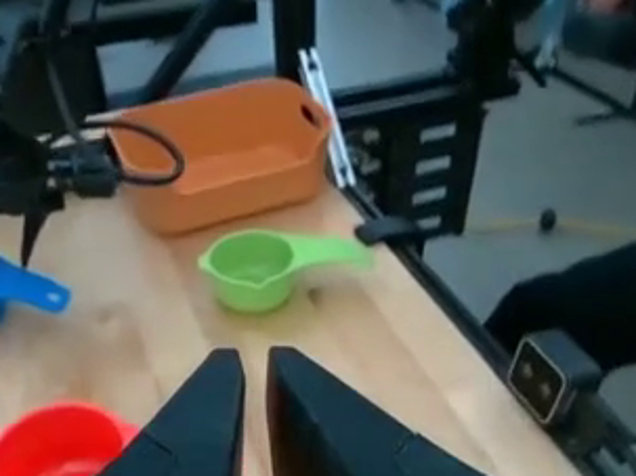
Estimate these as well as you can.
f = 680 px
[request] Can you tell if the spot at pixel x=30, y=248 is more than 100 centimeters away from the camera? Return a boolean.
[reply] False
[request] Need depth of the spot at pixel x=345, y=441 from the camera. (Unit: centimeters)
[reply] Around 7 centimeters.
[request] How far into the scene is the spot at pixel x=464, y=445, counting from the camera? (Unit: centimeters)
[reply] It's roughly 45 centimeters from the lens.
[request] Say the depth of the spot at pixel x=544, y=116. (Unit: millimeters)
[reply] 2717 millimeters, roughly.
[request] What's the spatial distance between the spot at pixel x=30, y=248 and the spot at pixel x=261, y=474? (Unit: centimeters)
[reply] Around 27 centimeters.
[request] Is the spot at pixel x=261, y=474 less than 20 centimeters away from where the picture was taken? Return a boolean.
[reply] False
